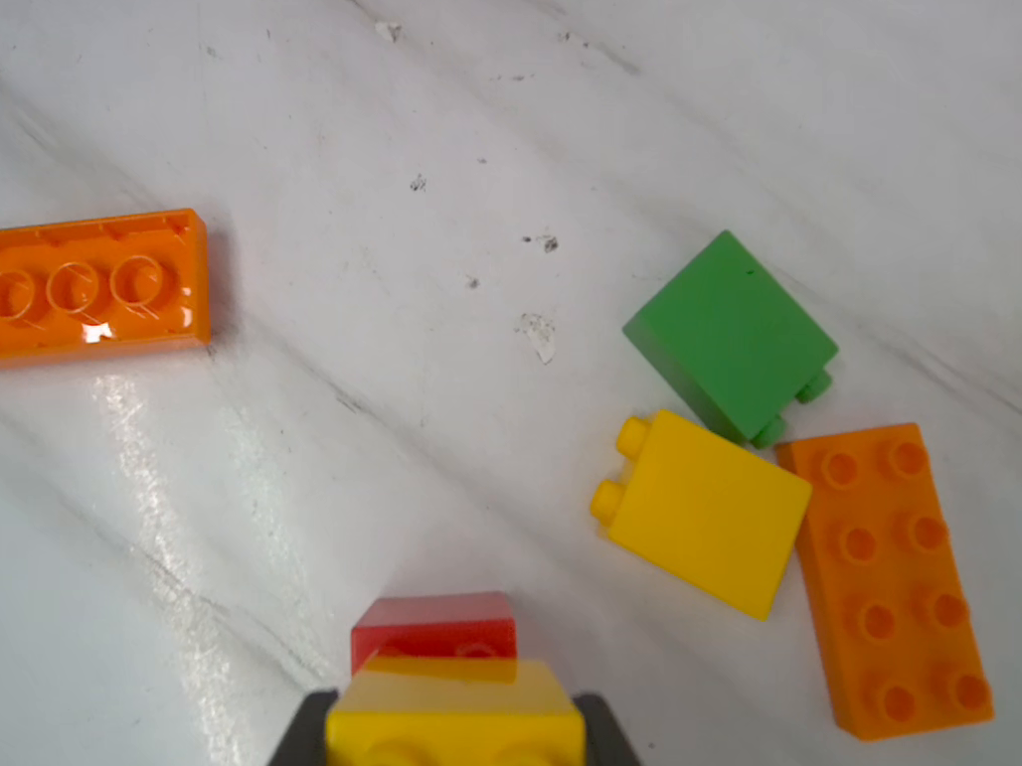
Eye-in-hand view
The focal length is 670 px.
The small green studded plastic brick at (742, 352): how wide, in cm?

My estimate is 3.8 centimetres.

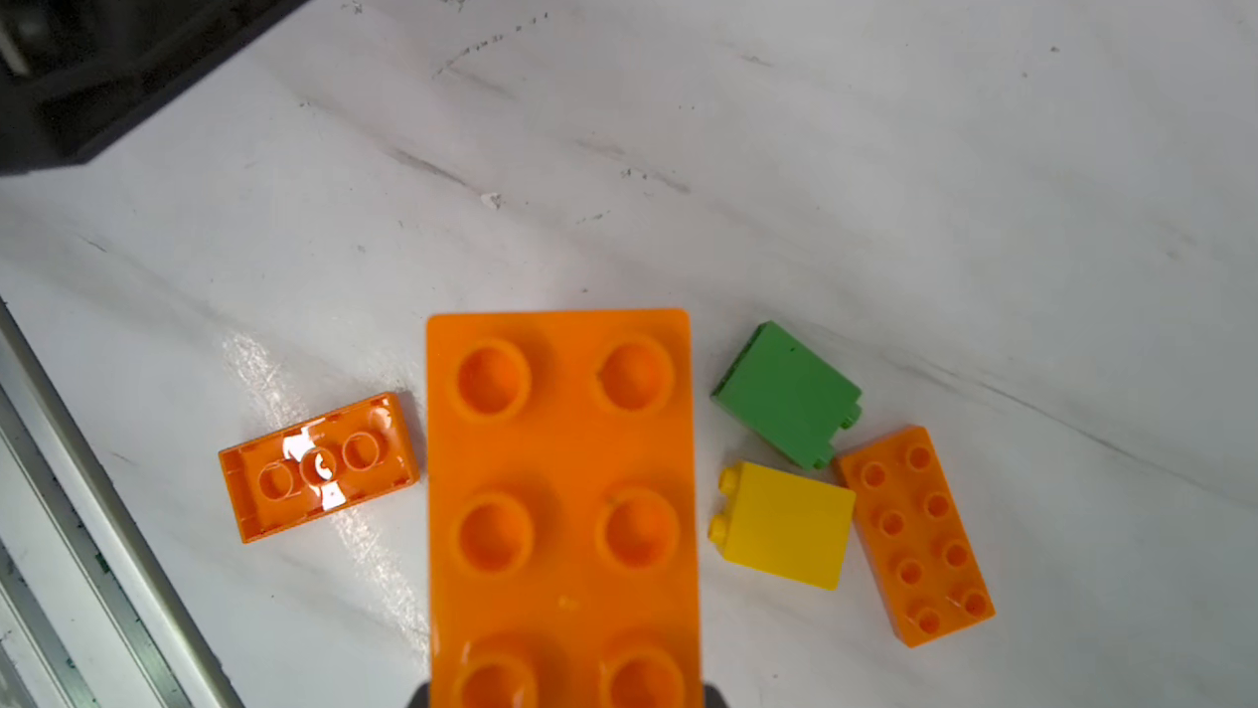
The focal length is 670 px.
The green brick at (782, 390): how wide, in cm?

My estimate is 4.0 centimetres.

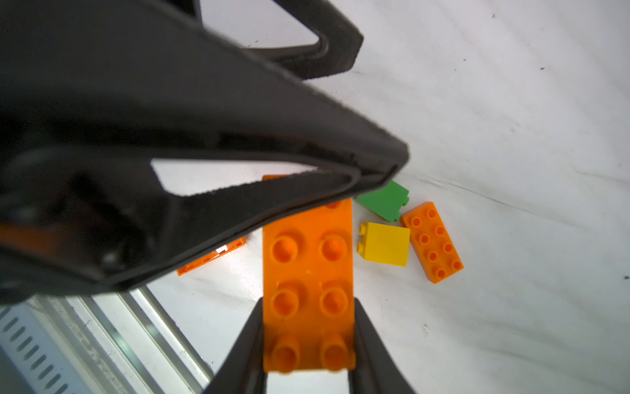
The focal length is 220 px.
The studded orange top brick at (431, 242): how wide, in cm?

My estimate is 3.4 centimetres.

